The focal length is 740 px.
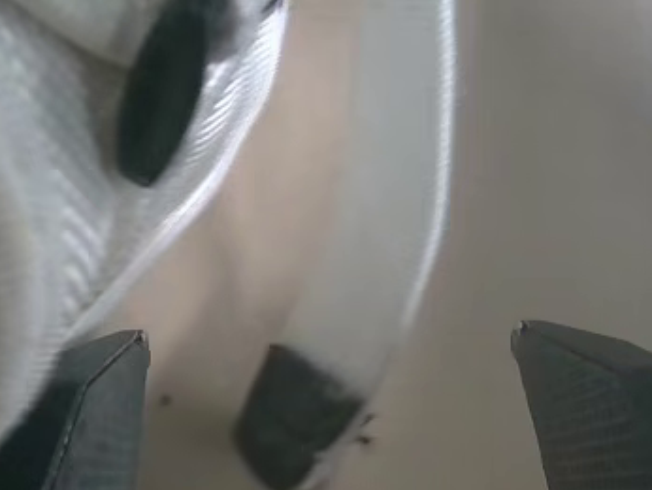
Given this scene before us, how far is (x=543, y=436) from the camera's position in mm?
97

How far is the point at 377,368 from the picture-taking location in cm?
11.3

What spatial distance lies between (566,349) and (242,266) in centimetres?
7.7

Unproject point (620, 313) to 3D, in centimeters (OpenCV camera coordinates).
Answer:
(7.8, 1.8, 20.1)

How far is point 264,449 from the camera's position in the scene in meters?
0.122

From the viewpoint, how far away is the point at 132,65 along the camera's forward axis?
2.65 inches

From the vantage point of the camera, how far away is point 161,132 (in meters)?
0.069

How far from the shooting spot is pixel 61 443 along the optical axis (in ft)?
0.211

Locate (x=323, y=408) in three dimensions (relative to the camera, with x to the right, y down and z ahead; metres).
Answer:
(0.000, 0.026, 0.116)

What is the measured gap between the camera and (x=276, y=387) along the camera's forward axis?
121 mm

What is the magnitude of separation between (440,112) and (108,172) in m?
0.055

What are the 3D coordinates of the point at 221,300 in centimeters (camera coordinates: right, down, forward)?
(-2.0, 1.1, 14.5)

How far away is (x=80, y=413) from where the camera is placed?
69 millimetres

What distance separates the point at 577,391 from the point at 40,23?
68 mm

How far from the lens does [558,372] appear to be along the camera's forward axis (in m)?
0.092

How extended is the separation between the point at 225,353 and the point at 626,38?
216 millimetres

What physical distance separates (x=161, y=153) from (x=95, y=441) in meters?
0.029
